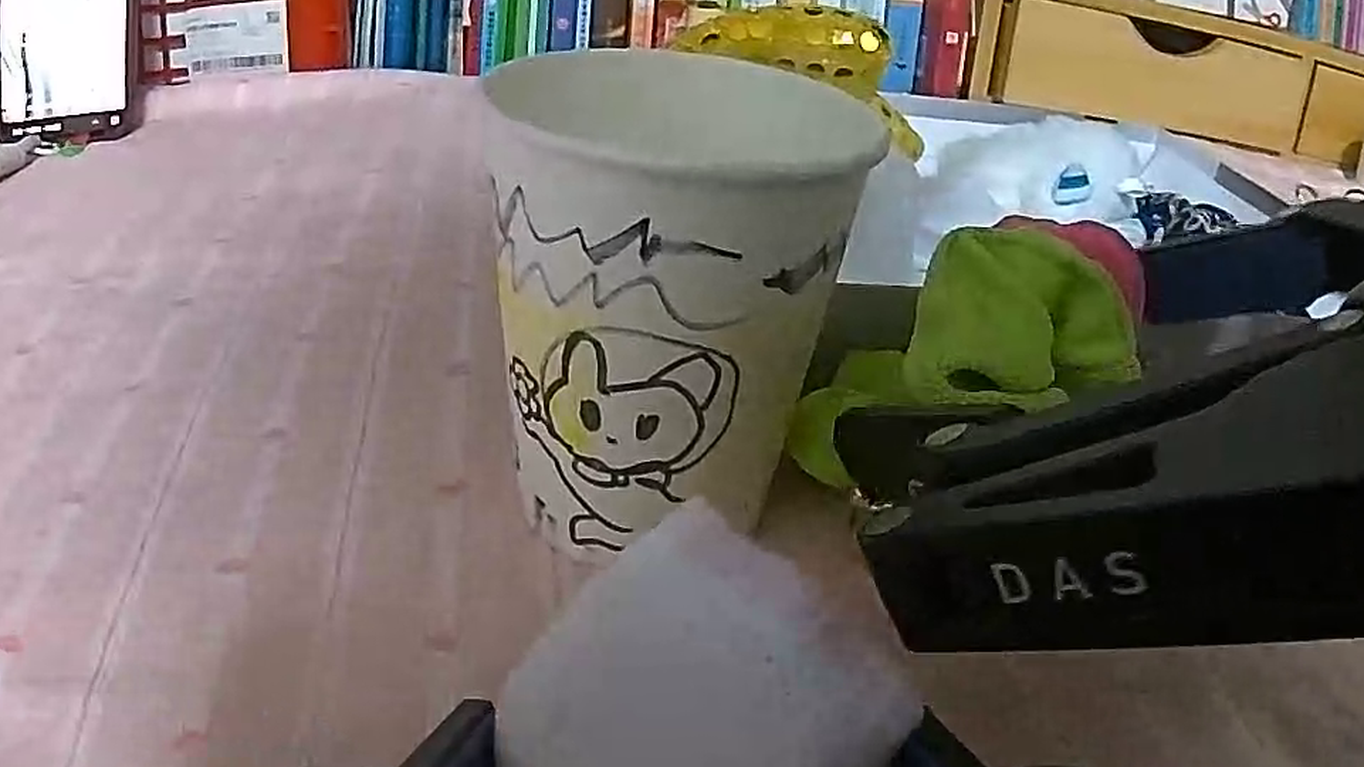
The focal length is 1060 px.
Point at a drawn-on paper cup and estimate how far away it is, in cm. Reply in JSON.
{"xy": [672, 200], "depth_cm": 15.9}
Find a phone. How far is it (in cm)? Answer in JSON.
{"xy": [64, 71], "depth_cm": 42.5}
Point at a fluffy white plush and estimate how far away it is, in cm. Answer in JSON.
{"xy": [694, 739], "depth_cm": 12.1}
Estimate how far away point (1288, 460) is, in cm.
9.7
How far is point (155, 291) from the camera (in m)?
0.295
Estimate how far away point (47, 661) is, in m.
0.168
